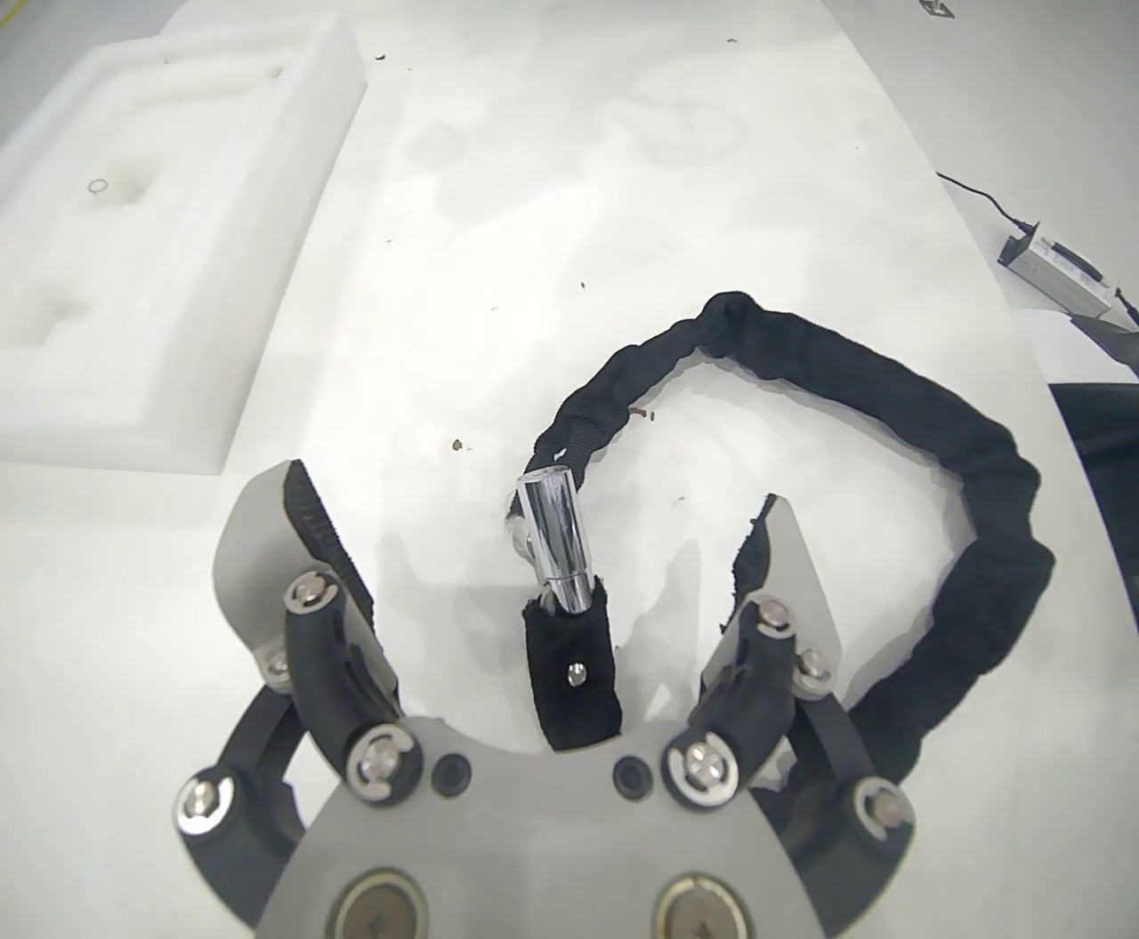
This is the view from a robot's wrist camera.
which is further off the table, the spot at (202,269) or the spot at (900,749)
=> The spot at (202,269).
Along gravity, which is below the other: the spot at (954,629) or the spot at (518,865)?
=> The spot at (954,629).
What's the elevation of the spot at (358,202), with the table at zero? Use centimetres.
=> 0.0 cm.
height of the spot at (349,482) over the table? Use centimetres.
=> 0.0 cm.
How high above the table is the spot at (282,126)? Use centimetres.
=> 3.5 cm.
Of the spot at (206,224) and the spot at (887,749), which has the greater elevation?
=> The spot at (206,224).
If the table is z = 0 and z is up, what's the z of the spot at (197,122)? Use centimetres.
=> 3.2 cm.
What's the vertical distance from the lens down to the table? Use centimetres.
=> 17.0 cm.
